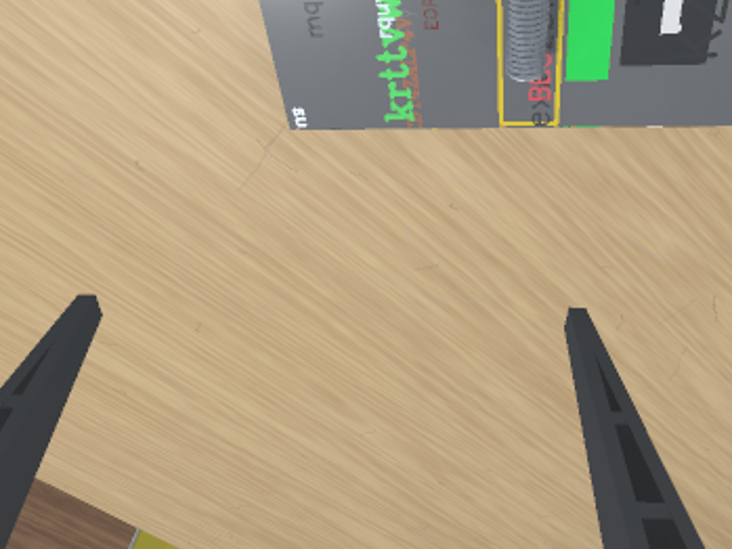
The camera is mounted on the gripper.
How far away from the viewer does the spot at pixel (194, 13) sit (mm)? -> The camera is 254 mm from the spot at pixel (194, 13).
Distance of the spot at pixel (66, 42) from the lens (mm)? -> I'd say 272 mm.
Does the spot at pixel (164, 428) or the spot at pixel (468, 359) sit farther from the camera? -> The spot at pixel (164, 428) is further away.
